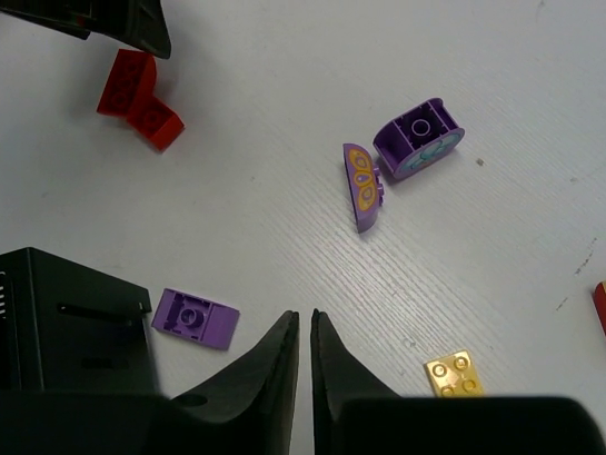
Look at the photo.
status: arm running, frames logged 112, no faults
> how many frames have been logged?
112 frames
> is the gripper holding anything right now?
no, there's nothing between its fingers.
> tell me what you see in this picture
a black gripper is over a pale, scuffed surface with purple, red and yellow toy building bricks scattered around, and there are dark objects at the left.
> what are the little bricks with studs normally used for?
building things as a toy
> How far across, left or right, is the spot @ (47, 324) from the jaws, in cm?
13.9 cm left
